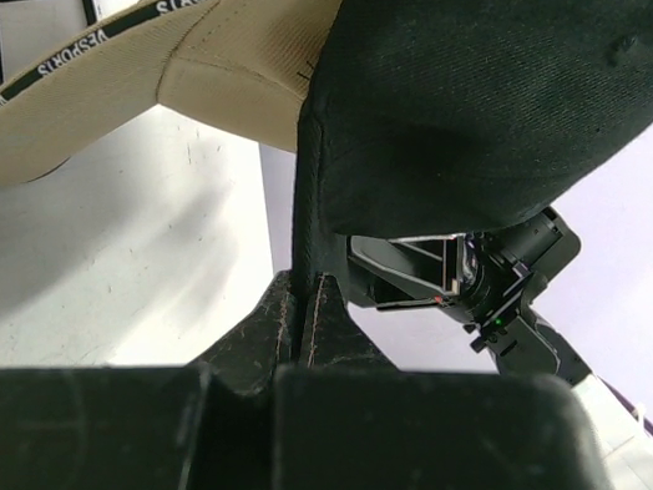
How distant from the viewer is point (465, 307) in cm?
39.9

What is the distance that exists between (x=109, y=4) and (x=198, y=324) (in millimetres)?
238

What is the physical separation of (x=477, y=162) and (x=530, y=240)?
0.935 ft

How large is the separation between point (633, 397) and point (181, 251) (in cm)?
63.2

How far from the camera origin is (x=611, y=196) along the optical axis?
1.887 feet

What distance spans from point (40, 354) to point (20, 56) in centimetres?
13.5

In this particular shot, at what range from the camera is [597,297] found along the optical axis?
0.620 metres

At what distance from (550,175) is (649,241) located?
1.846 ft

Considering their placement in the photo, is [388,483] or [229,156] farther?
[229,156]

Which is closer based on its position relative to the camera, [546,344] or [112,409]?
[112,409]

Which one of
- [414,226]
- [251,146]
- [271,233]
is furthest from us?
[271,233]

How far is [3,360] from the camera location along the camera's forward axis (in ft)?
0.670

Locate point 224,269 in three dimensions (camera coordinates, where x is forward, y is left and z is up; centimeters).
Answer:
(45.7, 9.5, -2.3)

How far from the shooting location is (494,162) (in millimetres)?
128

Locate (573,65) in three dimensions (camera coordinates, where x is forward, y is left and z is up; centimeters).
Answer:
(10.5, -5.4, 3.9)

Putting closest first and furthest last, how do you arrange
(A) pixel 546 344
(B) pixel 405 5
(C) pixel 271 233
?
(B) pixel 405 5 → (A) pixel 546 344 → (C) pixel 271 233

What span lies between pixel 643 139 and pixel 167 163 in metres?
0.519

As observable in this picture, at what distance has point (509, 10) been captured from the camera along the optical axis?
9.4 centimetres

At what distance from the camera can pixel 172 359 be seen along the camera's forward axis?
352 mm

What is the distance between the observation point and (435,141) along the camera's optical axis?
12.4cm

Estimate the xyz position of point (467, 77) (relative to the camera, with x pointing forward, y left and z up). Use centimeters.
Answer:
(10.6, -3.1, 3.7)

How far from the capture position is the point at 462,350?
2.231 ft

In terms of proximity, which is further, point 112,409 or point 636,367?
point 636,367
